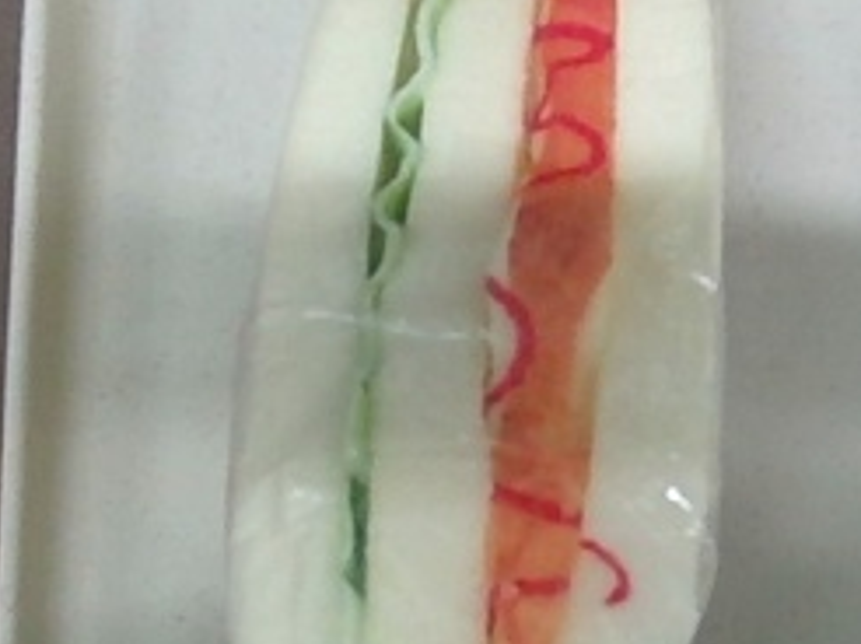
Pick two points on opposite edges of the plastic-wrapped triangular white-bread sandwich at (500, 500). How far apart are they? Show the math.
Physical size ≈ 4.8 cm
Endpoints: (232, 500), (708, 500)
Size in pixels = 708 − 232 = 476 px
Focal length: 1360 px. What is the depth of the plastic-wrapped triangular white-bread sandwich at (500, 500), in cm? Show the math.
Distance = focal length × physical size ÷ size in pixels = 1360 × 4.8 ÷ 476 = 13.7 cm
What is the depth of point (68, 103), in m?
0.20
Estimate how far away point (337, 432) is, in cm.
13.7
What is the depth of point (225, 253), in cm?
21.0
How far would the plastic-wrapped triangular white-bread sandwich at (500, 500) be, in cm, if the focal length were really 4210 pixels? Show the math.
Distance = focal length × physical size ÷ size in pixels = 4210 × 4.8 ÷ 476 = 42.5 cm
